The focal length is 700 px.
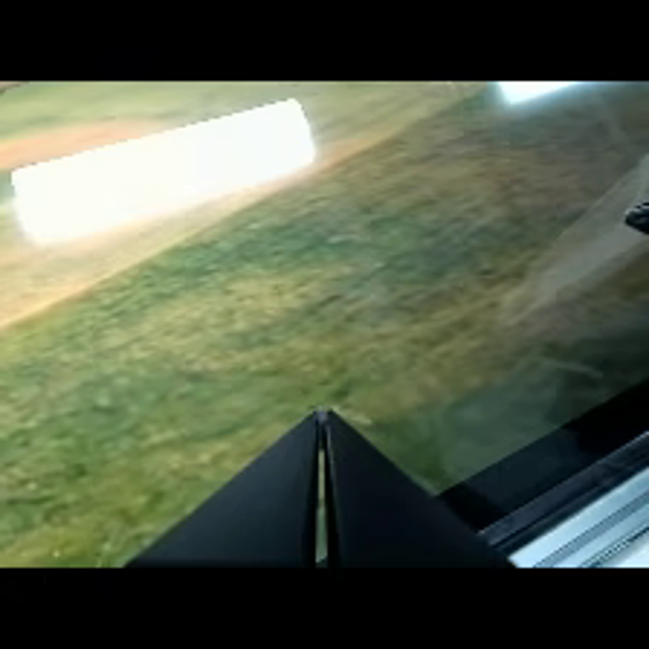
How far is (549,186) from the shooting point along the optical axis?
0.539 m

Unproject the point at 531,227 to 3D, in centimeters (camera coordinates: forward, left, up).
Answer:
(52.8, -17.4, 8.2)

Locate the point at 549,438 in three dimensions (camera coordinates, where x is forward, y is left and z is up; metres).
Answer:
(0.504, -0.178, -0.075)

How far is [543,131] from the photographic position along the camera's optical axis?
547 millimetres

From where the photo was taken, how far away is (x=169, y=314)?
429mm

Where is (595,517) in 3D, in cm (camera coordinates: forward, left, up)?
(51.1, -21.5, -13.4)

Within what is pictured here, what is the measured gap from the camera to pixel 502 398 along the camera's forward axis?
49.5 cm

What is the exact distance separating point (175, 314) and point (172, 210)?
0.067 m

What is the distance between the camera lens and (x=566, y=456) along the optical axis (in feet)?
1.663

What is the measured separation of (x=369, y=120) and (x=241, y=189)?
4.45 inches

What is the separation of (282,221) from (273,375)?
10.3cm

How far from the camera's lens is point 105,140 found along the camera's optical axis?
43.4 cm

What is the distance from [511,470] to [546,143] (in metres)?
0.256

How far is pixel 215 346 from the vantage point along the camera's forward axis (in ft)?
1.426

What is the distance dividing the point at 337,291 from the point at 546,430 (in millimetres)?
185

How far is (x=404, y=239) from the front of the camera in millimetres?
491

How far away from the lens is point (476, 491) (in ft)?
1.562

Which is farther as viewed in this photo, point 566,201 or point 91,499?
point 566,201

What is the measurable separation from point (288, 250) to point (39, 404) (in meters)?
0.182
